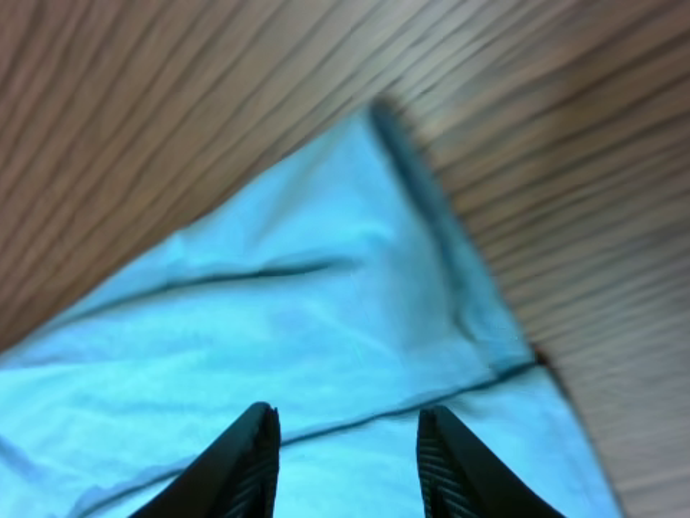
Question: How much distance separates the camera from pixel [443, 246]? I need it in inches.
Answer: approximately 6.6 inches

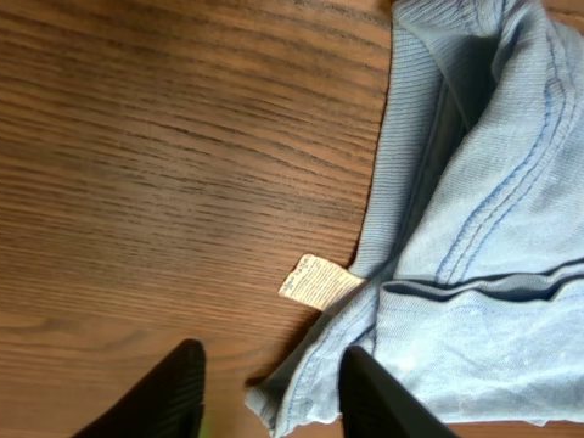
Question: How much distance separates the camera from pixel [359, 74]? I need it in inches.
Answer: approximately 4.5 inches

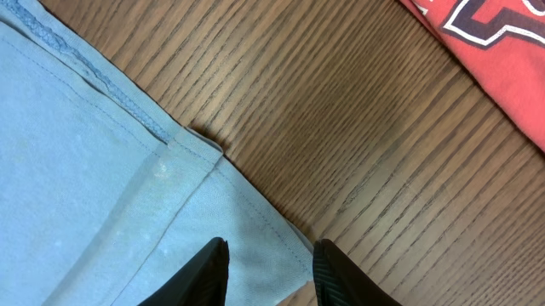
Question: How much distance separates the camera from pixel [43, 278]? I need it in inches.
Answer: approximately 7.5 inches

